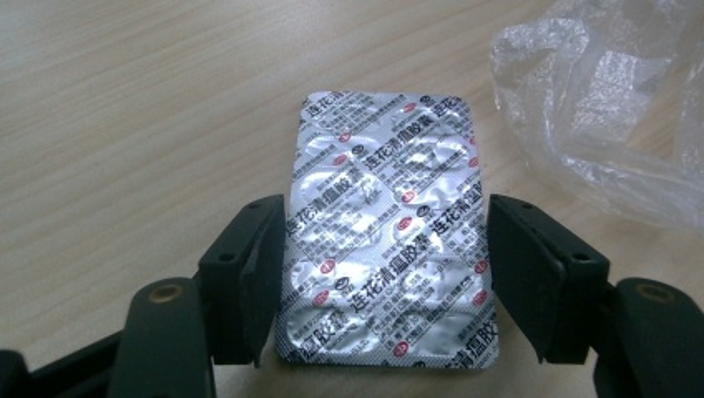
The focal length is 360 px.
The silver blister pack is approximately 0.049 metres in width.
